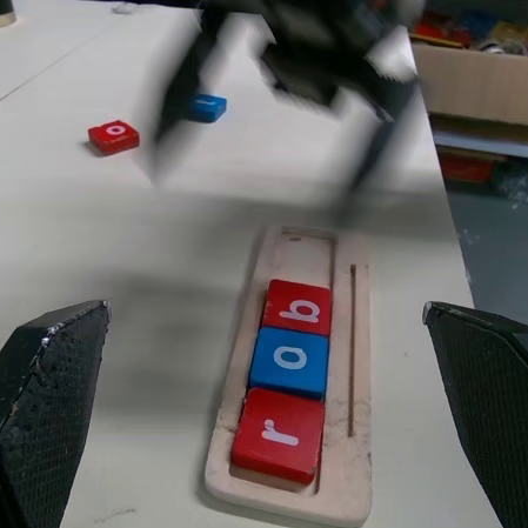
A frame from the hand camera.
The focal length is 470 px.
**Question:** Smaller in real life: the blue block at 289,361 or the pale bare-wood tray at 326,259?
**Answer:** The blue block.

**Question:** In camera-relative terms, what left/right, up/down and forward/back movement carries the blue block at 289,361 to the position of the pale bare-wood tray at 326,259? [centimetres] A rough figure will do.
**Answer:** Right 3cm, then up 5cm, then forward 7cm.

